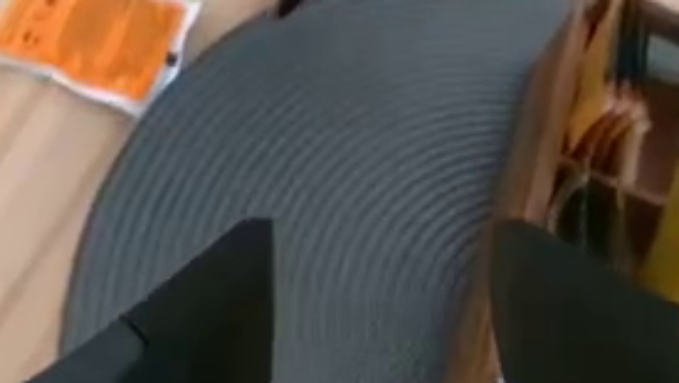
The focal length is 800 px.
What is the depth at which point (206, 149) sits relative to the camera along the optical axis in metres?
0.324

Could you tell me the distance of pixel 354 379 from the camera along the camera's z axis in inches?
11.74

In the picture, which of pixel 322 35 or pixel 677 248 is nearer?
pixel 677 248

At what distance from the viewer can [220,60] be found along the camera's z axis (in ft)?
1.127

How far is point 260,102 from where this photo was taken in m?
0.339

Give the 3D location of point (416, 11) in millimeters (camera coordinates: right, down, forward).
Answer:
(37, -88, 383)

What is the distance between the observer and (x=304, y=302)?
0.306 m

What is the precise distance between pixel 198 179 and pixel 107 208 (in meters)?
0.037

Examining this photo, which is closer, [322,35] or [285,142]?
[285,142]

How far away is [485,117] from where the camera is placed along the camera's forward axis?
0.365 m

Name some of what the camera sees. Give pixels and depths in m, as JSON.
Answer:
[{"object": "orange sachet", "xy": [90, 38], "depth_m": 0.332}]

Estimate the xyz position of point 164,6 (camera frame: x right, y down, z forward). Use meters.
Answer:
(-0.079, -0.083, 0.351)

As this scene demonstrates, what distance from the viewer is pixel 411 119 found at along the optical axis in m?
0.355

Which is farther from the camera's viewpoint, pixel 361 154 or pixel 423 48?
pixel 423 48

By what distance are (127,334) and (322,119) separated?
275 millimetres

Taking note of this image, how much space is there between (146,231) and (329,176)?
7.8cm

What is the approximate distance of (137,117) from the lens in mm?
324

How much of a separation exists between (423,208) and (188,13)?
0.135 m
